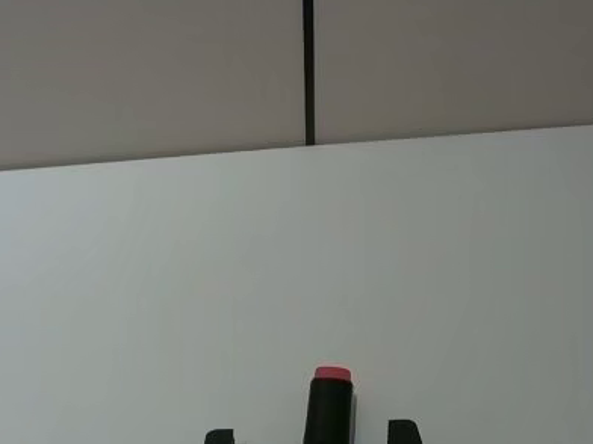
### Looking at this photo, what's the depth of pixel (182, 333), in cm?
I'd estimate 22 centimeters.

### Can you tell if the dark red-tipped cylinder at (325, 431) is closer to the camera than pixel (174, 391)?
yes

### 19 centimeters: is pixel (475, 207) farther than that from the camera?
yes

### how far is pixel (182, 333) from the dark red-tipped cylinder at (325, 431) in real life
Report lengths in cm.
About 8 centimeters.

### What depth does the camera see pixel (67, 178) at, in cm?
About 27 centimeters from the camera.

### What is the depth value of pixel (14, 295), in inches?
The depth is 9 inches.

